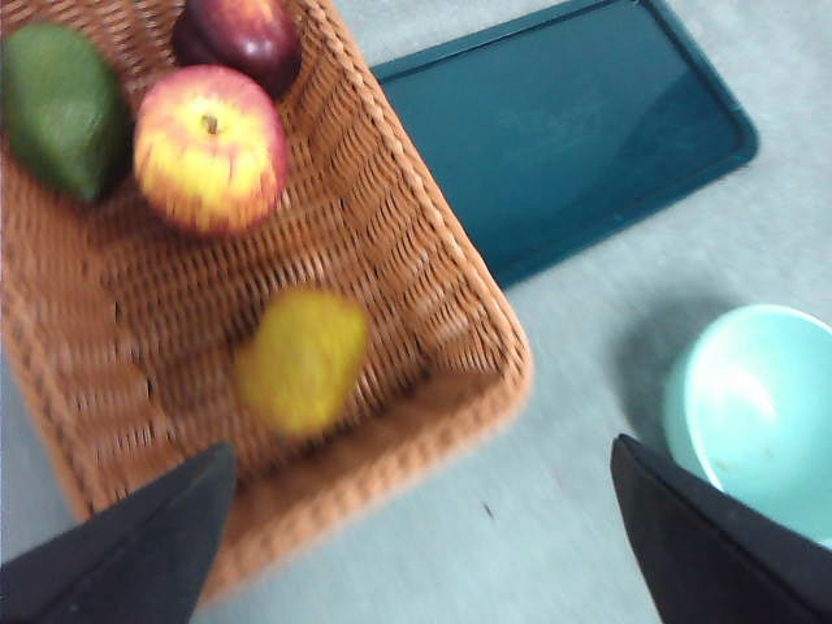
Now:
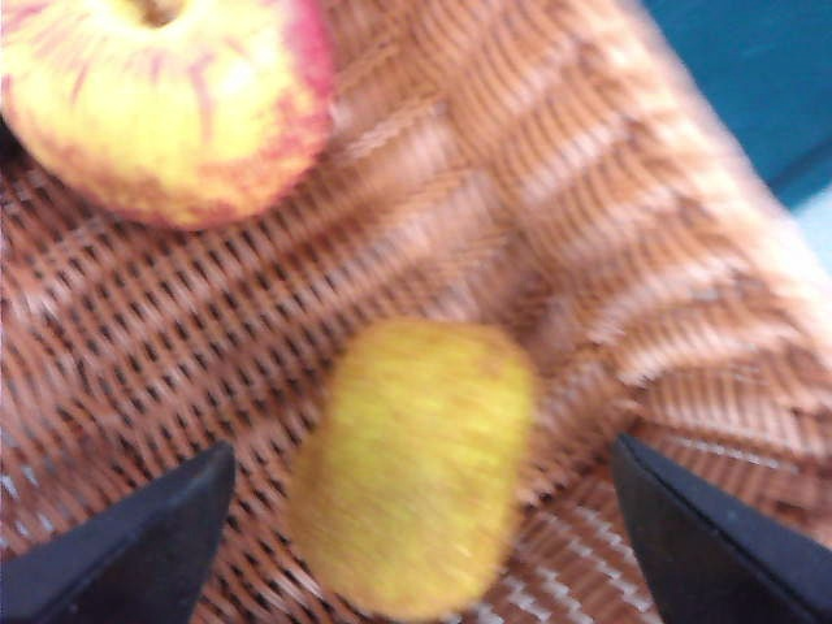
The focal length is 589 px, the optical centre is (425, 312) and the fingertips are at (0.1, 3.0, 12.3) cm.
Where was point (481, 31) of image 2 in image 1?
[364, 162]
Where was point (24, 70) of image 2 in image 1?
[159, 142]
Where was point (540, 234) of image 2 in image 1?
[388, 267]
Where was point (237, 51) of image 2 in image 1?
[248, 150]
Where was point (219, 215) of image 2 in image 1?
[221, 226]
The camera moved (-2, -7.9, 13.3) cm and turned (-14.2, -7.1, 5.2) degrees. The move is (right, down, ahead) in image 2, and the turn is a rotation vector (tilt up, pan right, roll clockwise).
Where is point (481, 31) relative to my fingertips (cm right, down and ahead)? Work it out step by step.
Same point in image 1: (364, 162)
Lens distortion: small
Corrected for the turn = (364, 162) rotated by (14.2, 7.1, -5.2) degrees = (413, -2)
Parallax in x = 413 − 481 = -68 px
Pixels from centre = 413 − 425 = -12 px
Depth = (focal length × move right − pixels from centre × move ahead) / parallax = (589 × (-2) − (-12) × 13.3) / (-68) = (-1178 − (-159.6)) / (-68) = -1018.4 / (-68) = 15.0 cm
Right of the camera = (x − centre x) × depth / focal length = (481 − 425) × 15.0 / 589 = 1.4 cm
Down from the camera = (y − centre y) × depth / focal length = (31 − 312) × 15.0 / 589 = -7.2 cm
From the fingertips = (right, down, depth) − fingertips = (1.4, -7.2, 15.0) − (0.1, 3.0, 12.3) = (1.3, -10.2, 2.7) cm
Is that point where the fingertips would close? no
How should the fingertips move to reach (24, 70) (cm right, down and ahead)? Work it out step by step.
Same point in image 1: (159, 142)
Lens distortion: small
Corrected for the turn = (159, 142) rotated by (14.2, 7.1, -5.2) degrees = (199, 6)
Parallax in x = 199 − 24 = 175 px
Pixels from centre = 199 − 425 = -226 px
Depth = (focal length × move right − pixels from centre × move ahead) / parallax = (589 × (-2) − (-226) × 13.3) / 175 = (-1178 − (-3005.8)) / 175 = 1827.8 / 175 = 10.4 cm
Right of the camera = (x − centre x) × depth / focal length = (24 − 425) × 10.4 / 589 = -7.1 cm
Down from the camera = (y − centre y) × depth / focal length = (70 − 312) × 10.4 / 589 = -4.3 cm
From the fingertips = (right, down, depth) − fingertips = (-7.1, -4.3, 10.4) − (0.1, 3.0, 12.3) = (-7.2, -7.3, -1.9) cm
Is that point where the fingertips would close? no
